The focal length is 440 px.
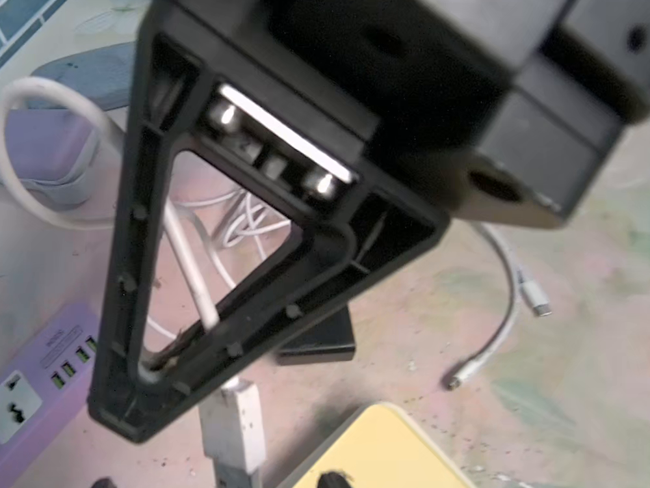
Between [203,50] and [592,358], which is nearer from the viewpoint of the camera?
[203,50]

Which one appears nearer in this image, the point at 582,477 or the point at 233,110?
the point at 233,110

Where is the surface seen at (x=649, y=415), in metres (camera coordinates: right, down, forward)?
(0.189, 0.097, 0.327)

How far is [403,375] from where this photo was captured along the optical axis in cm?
31.9

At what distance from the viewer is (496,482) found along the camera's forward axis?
0.972ft

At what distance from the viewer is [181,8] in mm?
62

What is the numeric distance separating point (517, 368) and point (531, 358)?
0.012 meters

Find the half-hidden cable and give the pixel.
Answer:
(193,282)

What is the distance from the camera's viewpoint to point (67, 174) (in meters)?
0.331

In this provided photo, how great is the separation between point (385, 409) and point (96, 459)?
0.188m

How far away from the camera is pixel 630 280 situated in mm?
370

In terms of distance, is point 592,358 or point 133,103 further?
point 592,358

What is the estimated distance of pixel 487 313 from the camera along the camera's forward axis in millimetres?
346

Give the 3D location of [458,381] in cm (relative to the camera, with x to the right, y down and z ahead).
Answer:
(8.1, 8.4, 31.9)

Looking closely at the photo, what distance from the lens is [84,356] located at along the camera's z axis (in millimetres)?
271

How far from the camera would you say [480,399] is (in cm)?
31.7

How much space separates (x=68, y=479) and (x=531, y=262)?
14.02 inches

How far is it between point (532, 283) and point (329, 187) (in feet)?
1.040
